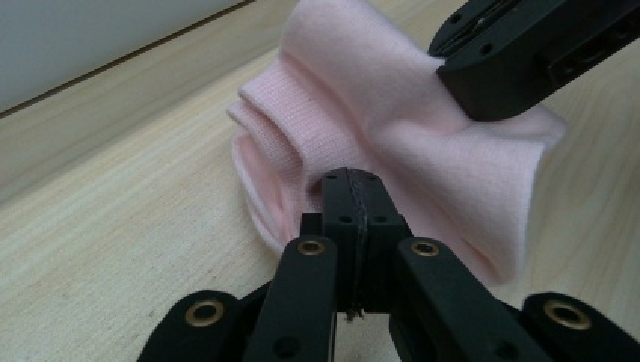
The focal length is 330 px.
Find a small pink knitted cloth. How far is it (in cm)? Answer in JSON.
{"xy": [393, 127], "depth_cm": 8.2}
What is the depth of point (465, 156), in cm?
7.1
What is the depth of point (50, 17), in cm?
12.2
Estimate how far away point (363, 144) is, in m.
0.09
